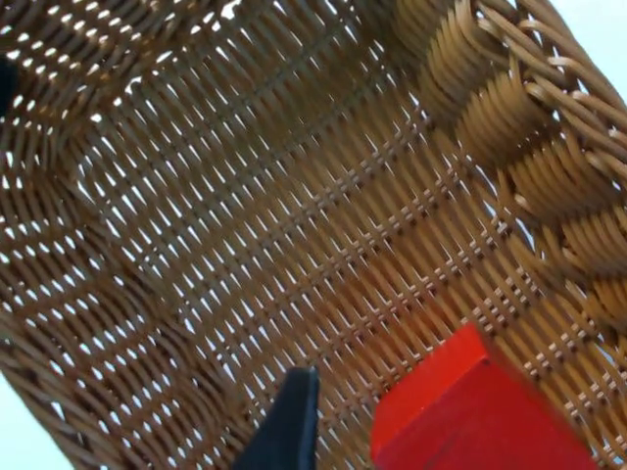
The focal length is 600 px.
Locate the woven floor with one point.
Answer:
[264,226]

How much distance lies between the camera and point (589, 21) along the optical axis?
1.080ft

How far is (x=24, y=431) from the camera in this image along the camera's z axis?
0.334m

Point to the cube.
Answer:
[471, 412]

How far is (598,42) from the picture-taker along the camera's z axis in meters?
0.327

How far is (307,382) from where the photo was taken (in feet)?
0.356

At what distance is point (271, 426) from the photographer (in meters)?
0.093

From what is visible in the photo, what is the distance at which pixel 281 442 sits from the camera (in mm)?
88

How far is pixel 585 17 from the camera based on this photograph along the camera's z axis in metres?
0.330
